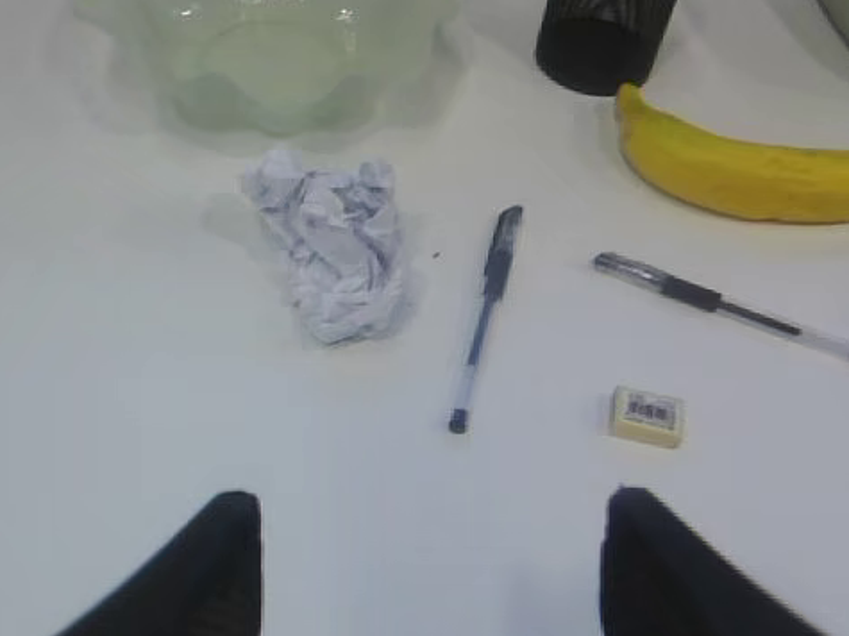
The estimated width of the eraser is 0.9 in.
Based on the photo, the length of the eraser is estimated at 1.3 in.
The real-world distance between the eraser @ x=644, y=417 and the banana @ x=735, y=179 is approximately 6.6 in.
Of the eraser and the banana, the more remote from the camera is the banana.
